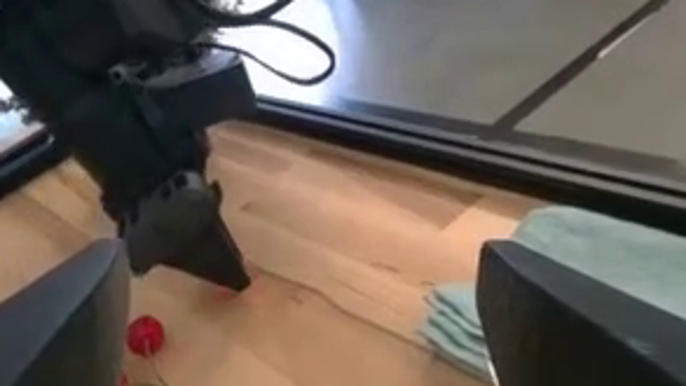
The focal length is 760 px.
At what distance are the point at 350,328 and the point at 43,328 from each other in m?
0.36

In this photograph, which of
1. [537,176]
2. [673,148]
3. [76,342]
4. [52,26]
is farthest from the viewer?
[673,148]

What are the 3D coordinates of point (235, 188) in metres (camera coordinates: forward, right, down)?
(0.590, -0.085, -0.004)

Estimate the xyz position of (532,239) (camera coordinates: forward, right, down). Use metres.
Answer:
(0.440, 0.104, 0.025)

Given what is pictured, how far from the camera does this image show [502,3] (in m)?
2.69

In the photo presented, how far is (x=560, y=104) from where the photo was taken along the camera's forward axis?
6.710 ft

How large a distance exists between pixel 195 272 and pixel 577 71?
188.3cm

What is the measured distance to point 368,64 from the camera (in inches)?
101.56

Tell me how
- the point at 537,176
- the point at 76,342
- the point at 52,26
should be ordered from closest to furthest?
1. the point at 76,342
2. the point at 52,26
3. the point at 537,176

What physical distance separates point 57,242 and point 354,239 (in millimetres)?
264

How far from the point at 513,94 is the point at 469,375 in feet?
6.09

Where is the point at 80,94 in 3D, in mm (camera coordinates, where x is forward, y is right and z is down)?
(389, -140, -52)

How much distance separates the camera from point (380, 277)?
455 mm

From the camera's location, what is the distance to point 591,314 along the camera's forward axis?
85 millimetres

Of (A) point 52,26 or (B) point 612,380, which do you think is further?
(A) point 52,26

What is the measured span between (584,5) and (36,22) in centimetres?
237.6

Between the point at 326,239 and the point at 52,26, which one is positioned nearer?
the point at 52,26

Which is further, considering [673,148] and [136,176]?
[673,148]

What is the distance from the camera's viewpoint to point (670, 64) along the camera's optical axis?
2064 millimetres

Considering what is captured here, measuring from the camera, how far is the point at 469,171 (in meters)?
0.52

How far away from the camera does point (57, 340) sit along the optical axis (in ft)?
0.24

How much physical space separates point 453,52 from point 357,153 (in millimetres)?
1965

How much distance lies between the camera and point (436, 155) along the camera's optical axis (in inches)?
21.16
